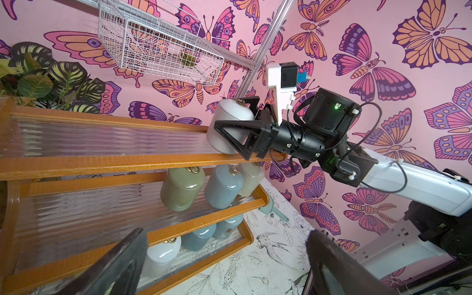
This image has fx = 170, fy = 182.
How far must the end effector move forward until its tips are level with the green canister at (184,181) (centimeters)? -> 18.2 centimeters
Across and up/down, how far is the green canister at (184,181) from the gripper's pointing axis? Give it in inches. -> 3.2 inches left / 4.2 inches down
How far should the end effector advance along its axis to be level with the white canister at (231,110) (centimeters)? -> 21.6 centimeters
